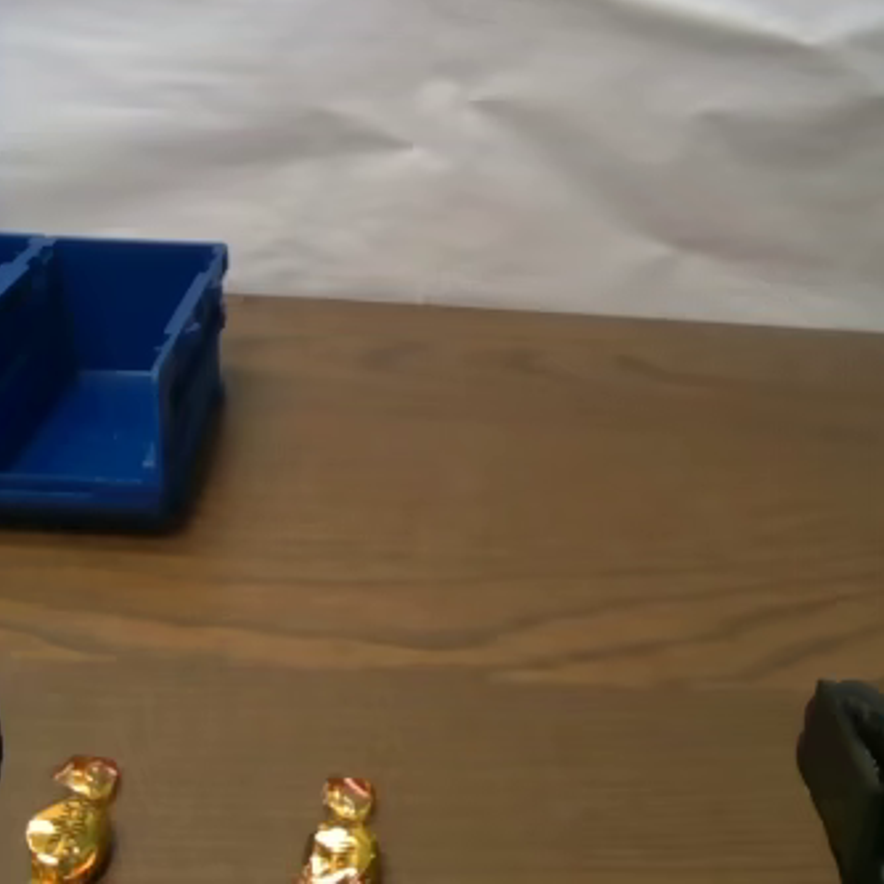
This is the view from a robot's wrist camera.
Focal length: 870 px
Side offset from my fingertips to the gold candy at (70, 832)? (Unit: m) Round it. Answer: left: 0.10
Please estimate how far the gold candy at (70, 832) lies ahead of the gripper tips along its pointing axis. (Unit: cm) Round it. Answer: 8
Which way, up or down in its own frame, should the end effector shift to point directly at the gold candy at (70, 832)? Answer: down
